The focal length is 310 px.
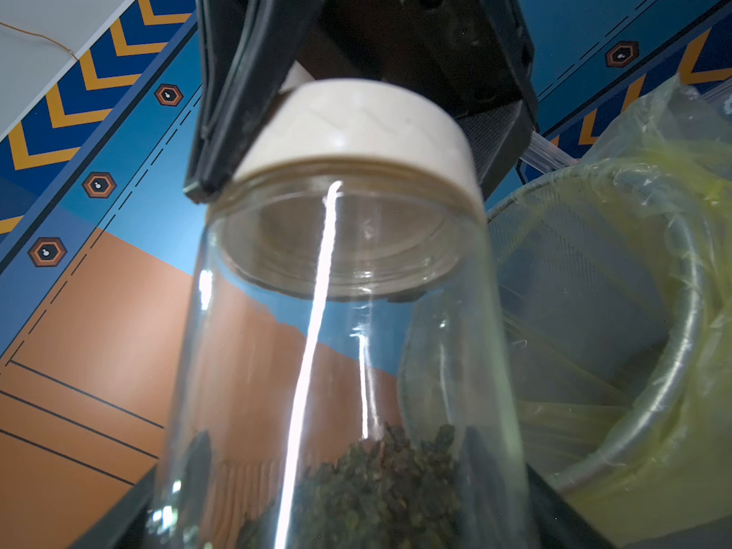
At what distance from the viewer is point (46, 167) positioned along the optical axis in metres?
0.44

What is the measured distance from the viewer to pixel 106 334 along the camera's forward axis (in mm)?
425

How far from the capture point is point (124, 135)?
1.595 ft

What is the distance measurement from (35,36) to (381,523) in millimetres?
809

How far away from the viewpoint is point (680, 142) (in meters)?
0.21

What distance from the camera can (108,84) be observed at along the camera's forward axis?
1.613ft

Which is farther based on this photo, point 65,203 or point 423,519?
point 65,203

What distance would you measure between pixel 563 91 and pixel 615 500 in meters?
0.72

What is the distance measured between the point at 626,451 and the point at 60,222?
667mm

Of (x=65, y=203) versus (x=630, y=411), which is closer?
(x=630, y=411)

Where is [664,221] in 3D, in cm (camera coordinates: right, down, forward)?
(16.3, -2.7, 18.3)

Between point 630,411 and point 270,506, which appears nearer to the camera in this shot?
point 270,506

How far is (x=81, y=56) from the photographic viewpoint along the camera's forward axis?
1.590ft

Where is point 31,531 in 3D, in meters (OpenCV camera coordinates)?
(-0.424, 0.306, 0.359)

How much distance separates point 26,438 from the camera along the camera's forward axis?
37.3 centimetres

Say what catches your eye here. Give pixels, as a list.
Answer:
- wide clear jar [338, 334]

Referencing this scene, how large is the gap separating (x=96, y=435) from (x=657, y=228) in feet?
2.06

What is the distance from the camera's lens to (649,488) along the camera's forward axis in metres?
0.15
